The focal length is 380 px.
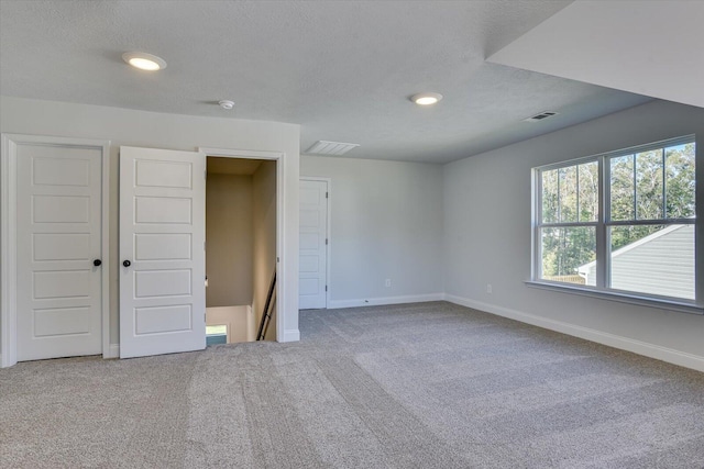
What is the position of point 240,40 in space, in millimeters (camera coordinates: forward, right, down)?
(2363, -697, -1216)

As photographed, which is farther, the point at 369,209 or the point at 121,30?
the point at 369,209

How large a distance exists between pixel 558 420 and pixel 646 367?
5.10 ft

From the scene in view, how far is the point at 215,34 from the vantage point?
230 centimetres

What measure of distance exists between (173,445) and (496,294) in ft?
15.2

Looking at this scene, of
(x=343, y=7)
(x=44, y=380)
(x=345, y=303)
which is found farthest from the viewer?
(x=345, y=303)

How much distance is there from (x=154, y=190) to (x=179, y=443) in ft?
7.87

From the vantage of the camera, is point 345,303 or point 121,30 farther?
point 345,303

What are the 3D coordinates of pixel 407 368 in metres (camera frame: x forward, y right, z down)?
(3.34, 0.49, 1.18)

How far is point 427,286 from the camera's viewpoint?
6.62m

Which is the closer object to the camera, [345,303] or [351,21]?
[351,21]

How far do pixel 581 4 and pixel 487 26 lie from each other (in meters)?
0.48

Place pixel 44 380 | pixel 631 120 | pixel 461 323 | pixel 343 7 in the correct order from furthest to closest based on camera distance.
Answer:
pixel 461 323, pixel 631 120, pixel 44 380, pixel 343 7

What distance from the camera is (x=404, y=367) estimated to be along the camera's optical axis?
3365 millimetres

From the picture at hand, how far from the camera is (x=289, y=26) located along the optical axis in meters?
2.21

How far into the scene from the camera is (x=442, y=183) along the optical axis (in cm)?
673

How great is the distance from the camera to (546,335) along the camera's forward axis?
4.38m

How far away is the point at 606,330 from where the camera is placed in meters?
4.01

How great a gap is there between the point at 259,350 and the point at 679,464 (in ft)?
10.6

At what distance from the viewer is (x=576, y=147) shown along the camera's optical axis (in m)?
4.33

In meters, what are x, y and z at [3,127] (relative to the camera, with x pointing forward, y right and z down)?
(3.33, -3.06, -0.94)

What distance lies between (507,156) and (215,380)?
181 inches

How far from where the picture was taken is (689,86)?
99.0 inches
